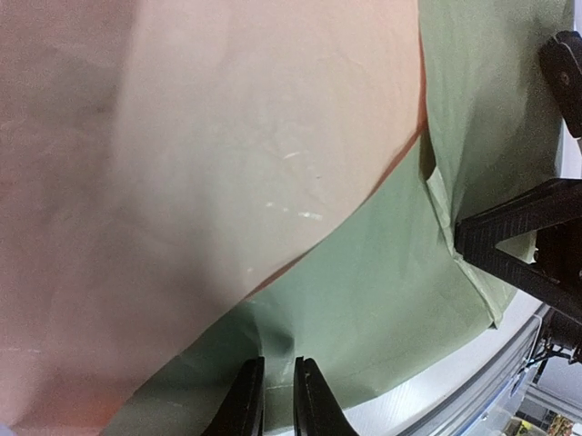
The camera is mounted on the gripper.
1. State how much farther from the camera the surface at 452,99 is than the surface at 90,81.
Around 6.5 centimetres.
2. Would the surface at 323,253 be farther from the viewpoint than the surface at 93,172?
Yes.
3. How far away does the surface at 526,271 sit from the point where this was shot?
Around 10.9 centimetres.
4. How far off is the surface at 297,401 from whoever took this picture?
Around 6.6 centimetres.
